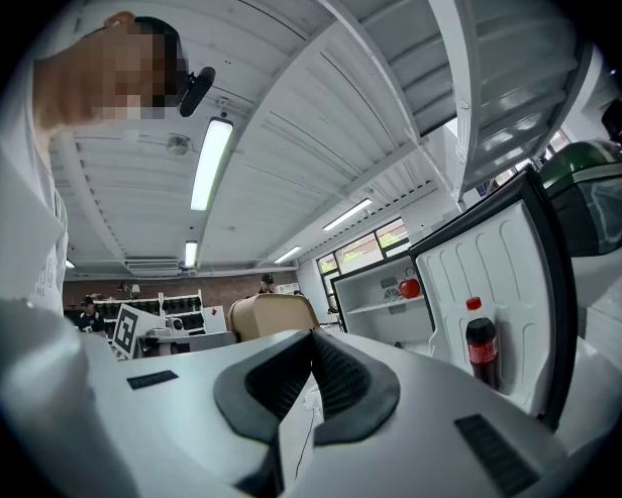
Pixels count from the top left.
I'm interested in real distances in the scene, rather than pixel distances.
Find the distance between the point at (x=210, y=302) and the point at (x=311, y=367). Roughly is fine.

477 cm.

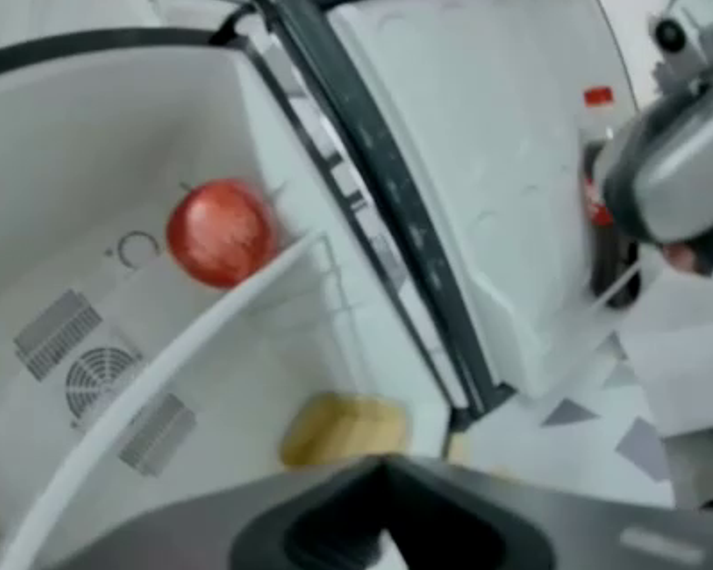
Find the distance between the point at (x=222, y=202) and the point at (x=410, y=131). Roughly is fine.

14 cm.

